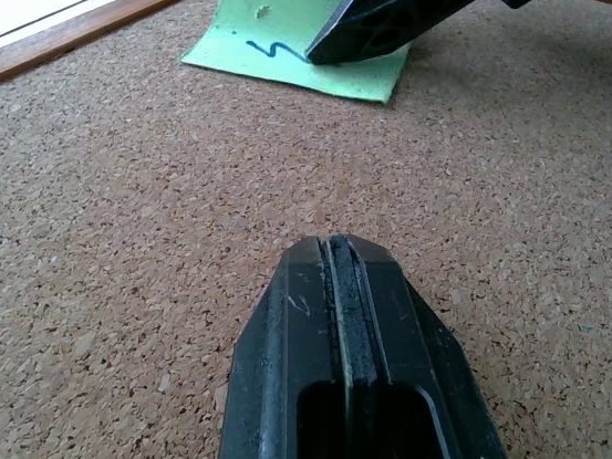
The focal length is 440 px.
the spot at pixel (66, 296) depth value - 4.0in
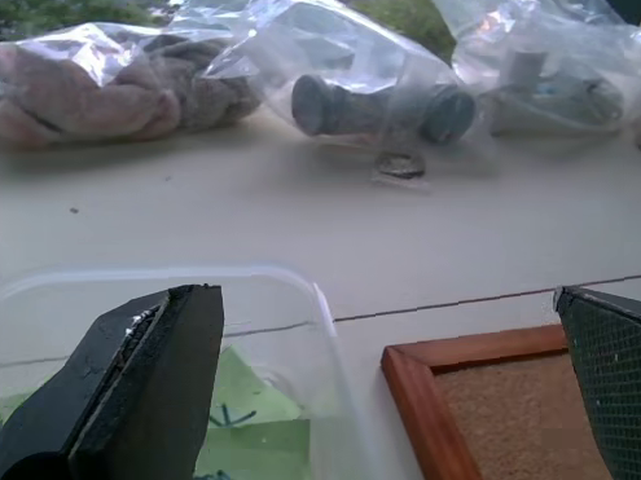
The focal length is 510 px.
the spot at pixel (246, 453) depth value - 8.3in
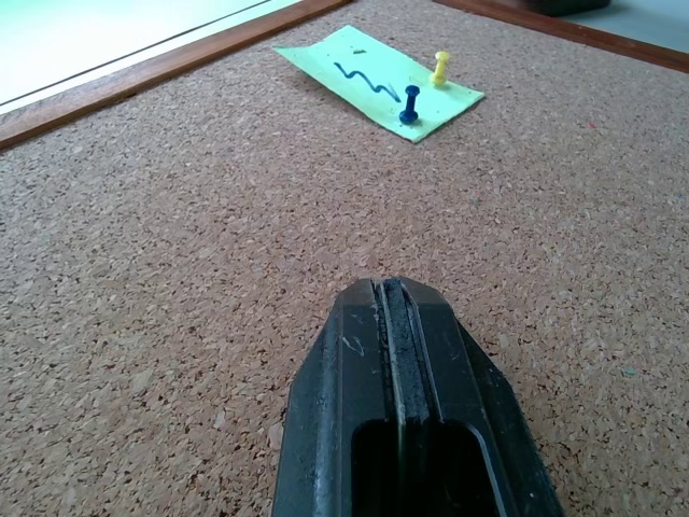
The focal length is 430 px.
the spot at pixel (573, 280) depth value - 4.7in
